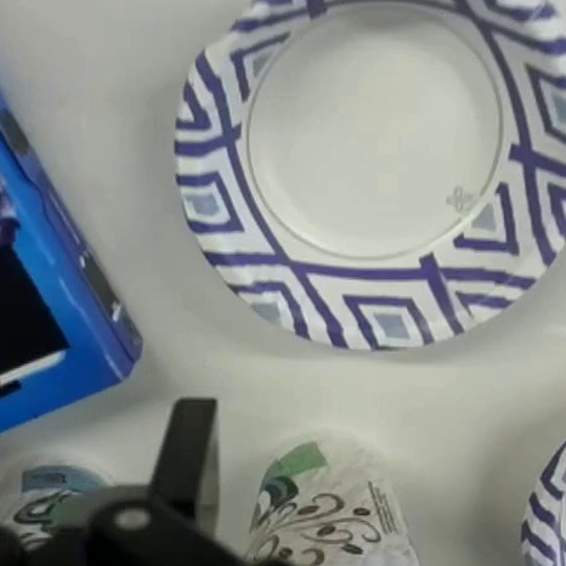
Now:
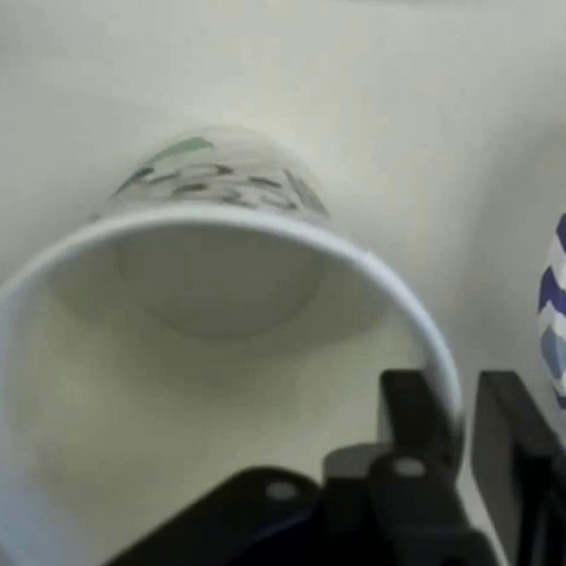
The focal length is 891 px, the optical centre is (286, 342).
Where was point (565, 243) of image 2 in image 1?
[534, 509]
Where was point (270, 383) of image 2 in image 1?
out of view
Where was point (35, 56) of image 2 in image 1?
[215, 398]
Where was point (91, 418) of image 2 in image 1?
out of view
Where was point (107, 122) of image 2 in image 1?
[256, 431]
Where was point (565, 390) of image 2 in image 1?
out of view
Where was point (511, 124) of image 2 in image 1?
[501, 424]
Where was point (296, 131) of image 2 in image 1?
[370, 432]
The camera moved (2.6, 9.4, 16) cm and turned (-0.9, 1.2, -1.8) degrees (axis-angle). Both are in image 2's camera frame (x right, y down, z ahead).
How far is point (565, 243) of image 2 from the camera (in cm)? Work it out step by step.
In image 1: (534, 509)
Lens distortion: small
Corrected for the turn = (534, 509) rotated by (0.9, -1.2, 1.8) degrees = (508, 501)
Disparity in y = 501 - 243 = 258 px
Pixels from centre = 501 - 342 = 159 px
Depth = (focal length * move down - pixels from centre * move ahead) / disparity = (891 * 9.4 - 159 * 16) / 258 = (8375.4 - 2544) / 258 = 5831.4 / 258 = 22.6 cm
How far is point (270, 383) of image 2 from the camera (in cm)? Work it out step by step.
In image 1: out of view, so can't triangulate
Depth by eye ≈ 23.9 cm
